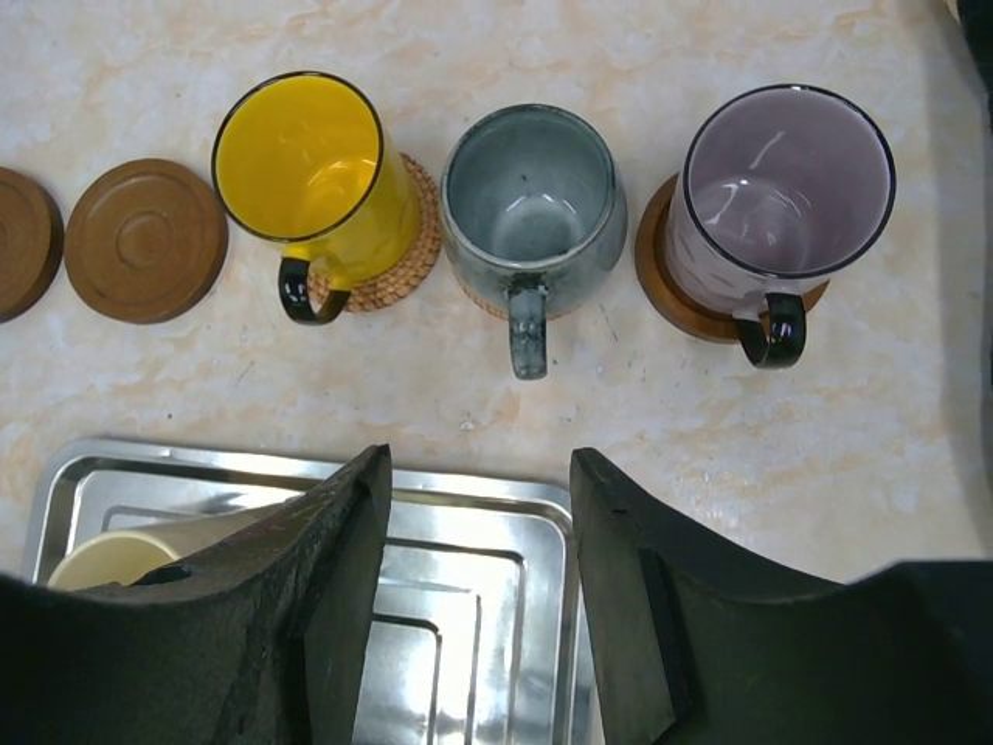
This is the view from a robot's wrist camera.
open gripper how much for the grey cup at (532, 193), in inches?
Just about 3.5in.

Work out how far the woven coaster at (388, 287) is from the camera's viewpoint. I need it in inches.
About 14.6in from the camera.

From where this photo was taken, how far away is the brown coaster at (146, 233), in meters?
Roughly 0.392m from the viewpoint.

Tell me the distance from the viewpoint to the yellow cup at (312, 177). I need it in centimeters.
It's roughly 36.9cm from the lens.

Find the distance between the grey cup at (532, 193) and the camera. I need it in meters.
That's 0.353m.

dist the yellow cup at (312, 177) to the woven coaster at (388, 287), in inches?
approx 3.2in

